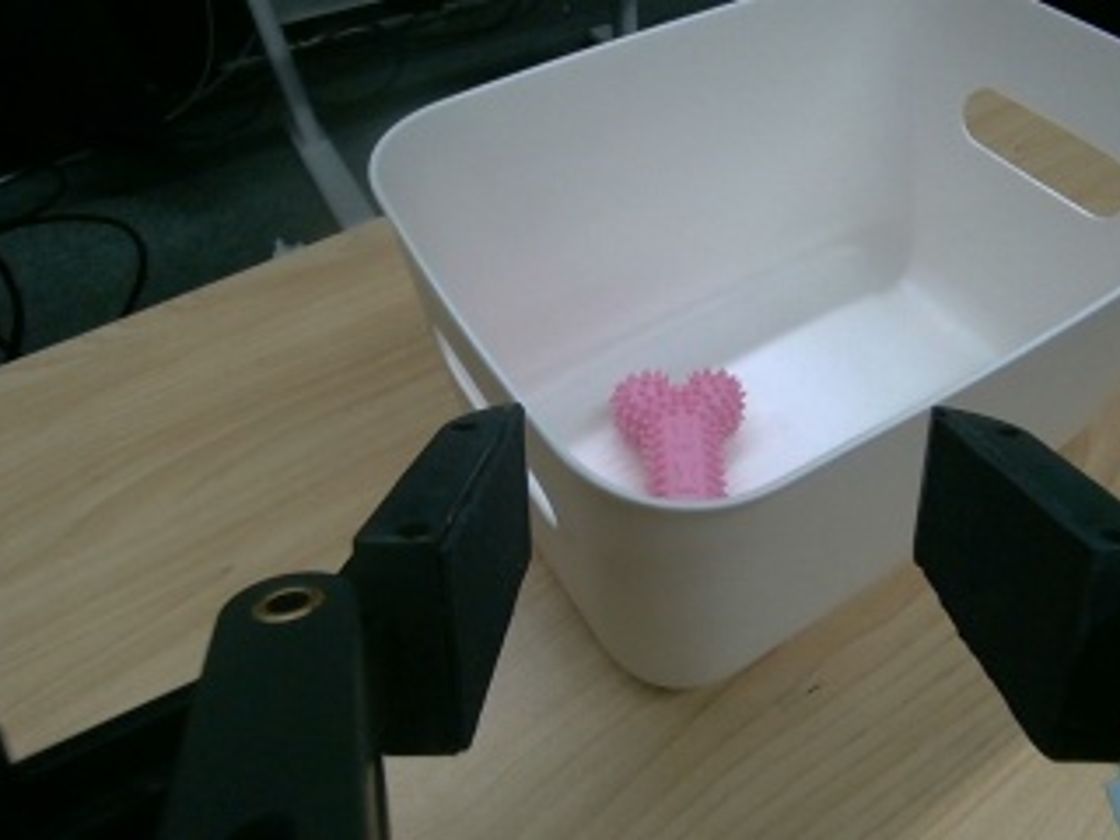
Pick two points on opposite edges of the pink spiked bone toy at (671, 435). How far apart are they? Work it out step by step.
Actual size: about 4.5 cm
Edges: (624, 435), (729, 435)
Size in pixels = 729 - 624 = 105 px
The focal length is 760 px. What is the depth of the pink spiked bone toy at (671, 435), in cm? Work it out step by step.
Depth = focal length * actual size / size in pixels = 760 * 4.5 / 105 = 32.6 cm
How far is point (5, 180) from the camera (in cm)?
149.0
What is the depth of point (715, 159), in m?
0.336
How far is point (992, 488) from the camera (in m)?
0.085
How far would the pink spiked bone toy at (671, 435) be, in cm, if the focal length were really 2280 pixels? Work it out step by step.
Depth = focal length * actual size / size in pixels = 2280 * 4.5 / 105 = 97.7 cm
